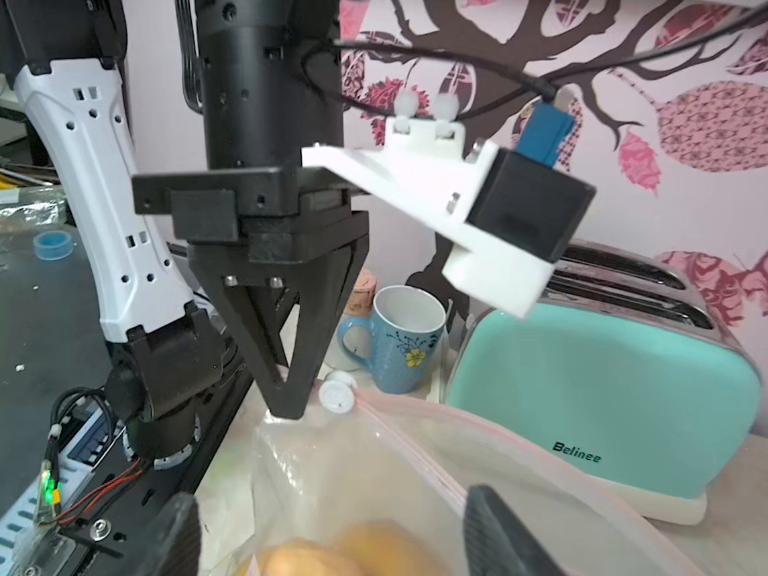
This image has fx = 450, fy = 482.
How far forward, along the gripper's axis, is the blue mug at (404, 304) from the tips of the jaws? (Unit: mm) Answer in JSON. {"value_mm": 396}
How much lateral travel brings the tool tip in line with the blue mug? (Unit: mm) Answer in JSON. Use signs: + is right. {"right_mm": 81}
